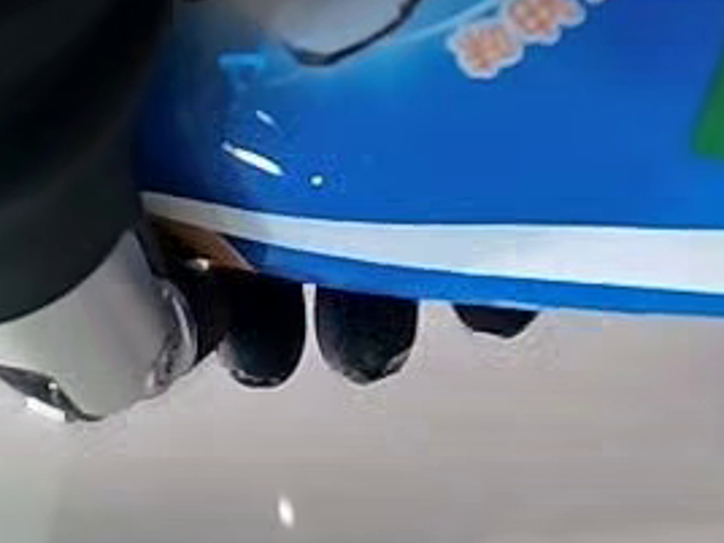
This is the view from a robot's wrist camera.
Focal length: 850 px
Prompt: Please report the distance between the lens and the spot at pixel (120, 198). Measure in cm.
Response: approx. 9.0 centimeters

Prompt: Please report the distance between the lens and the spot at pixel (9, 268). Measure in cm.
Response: approx. 8.3 centimeters

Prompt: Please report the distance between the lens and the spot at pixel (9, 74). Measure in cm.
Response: approx. 6.5 centimeters

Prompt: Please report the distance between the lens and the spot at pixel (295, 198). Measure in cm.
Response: approx. 11.4 centimeters

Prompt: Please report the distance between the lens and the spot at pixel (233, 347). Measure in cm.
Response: approx. 15.0 centimeters

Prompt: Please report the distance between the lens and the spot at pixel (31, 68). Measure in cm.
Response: approx. 6.6 centimeters

